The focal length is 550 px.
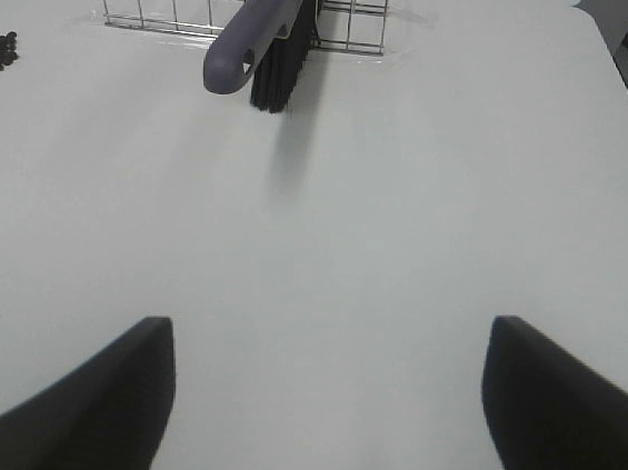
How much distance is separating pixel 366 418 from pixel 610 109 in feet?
1.346

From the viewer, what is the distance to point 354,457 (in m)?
0.330

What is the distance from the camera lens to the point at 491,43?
0.610 metres

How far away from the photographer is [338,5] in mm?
643

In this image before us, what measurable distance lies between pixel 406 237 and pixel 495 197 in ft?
0.307

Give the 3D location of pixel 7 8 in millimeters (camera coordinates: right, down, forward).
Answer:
(-328, -243, 602)

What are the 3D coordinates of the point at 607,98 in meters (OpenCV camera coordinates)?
(0.300, -0.140, 0.560)

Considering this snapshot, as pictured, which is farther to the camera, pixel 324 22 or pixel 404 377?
pixel 324 22

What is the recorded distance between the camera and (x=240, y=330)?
14.92 inches

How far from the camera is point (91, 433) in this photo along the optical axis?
83 millimetres

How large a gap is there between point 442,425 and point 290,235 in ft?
0.575

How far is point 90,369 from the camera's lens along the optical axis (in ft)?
0.307

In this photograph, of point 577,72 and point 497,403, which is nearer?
point 497,403

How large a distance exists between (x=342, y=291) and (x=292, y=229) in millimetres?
68

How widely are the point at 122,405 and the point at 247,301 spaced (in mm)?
300

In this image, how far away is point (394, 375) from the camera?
0.363m

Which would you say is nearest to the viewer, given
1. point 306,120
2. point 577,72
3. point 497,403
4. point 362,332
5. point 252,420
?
point 497,403

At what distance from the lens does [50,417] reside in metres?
0.080

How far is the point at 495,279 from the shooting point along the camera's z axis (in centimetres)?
41.4

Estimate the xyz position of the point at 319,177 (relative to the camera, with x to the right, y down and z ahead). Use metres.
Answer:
(0.005, -0.049, 0.473)

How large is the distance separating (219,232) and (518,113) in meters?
0.316

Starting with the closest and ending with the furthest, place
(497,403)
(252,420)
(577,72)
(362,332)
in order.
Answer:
(497,403), (252,420), (362,332), (577,72)

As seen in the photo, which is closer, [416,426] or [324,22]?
[416,426]
